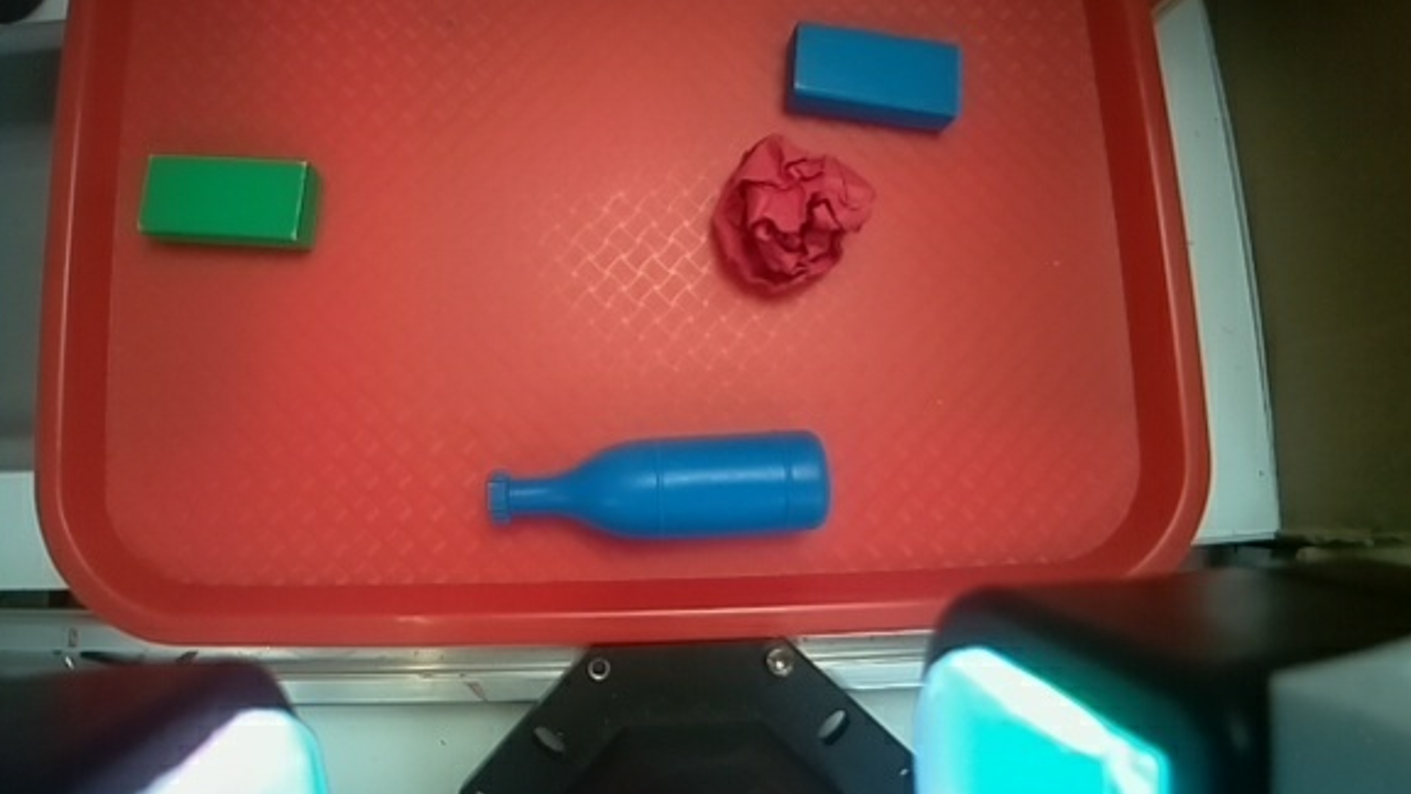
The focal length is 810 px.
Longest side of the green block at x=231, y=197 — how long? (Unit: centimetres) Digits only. 6.3
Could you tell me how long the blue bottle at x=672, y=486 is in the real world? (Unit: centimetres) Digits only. 11.1
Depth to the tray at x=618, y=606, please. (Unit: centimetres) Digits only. 27.1
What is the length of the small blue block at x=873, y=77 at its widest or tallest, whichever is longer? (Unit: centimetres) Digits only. 6.3
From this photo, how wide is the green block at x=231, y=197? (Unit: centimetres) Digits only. 3.1
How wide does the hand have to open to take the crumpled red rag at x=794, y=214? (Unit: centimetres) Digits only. 4.7
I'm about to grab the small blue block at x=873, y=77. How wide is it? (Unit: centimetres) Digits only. 3.1
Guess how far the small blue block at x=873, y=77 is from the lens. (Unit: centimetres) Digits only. 28.7
